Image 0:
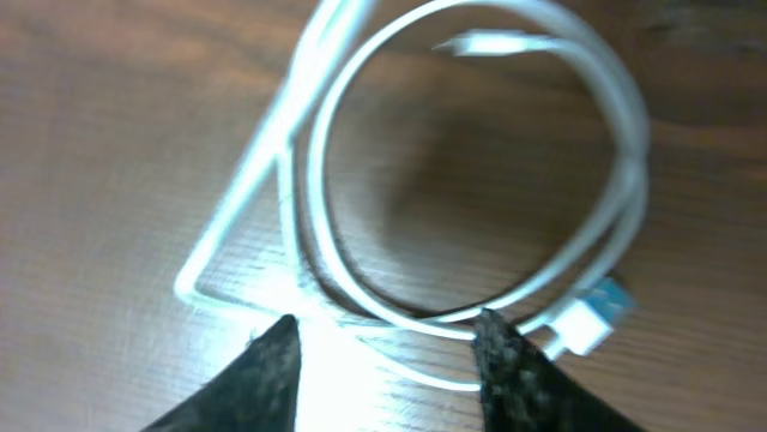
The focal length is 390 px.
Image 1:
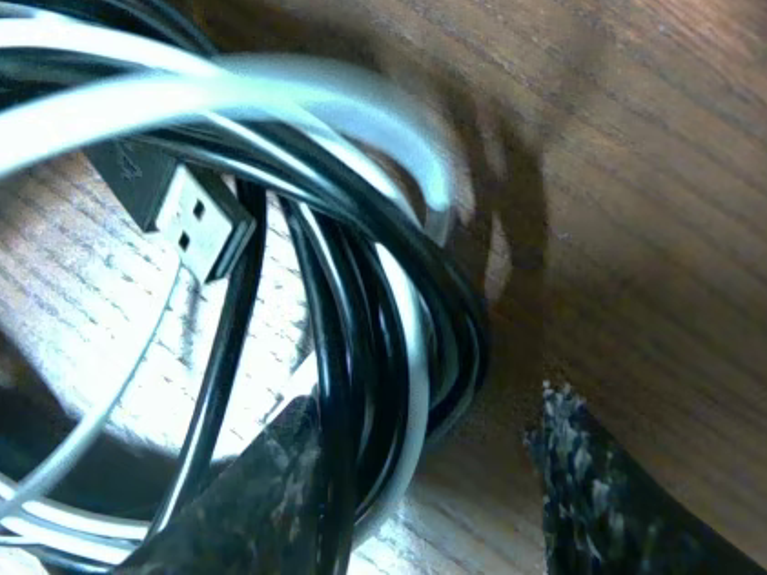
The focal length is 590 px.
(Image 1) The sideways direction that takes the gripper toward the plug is left.
